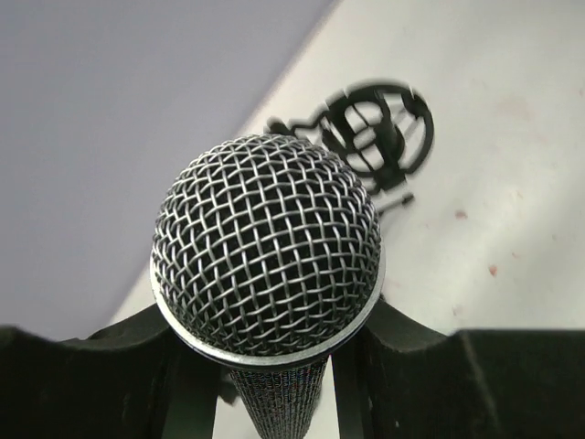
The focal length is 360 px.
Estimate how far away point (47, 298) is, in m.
0.632
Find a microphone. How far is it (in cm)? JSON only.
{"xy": [265, 246], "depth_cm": 7.1}
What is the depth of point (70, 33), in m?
0.501
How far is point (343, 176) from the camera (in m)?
0.083
